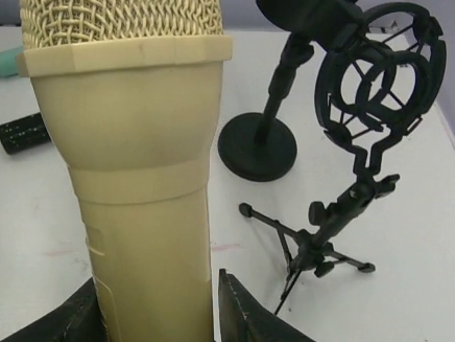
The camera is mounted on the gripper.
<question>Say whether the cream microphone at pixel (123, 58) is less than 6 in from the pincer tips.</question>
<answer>yes</answer>
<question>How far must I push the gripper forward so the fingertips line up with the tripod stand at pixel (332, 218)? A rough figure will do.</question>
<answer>16 cm</answer>
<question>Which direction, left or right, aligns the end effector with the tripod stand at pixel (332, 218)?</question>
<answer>right</answer>
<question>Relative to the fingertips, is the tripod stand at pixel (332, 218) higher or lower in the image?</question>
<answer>higher</answer>
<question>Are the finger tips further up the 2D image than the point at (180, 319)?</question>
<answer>yes</answer>
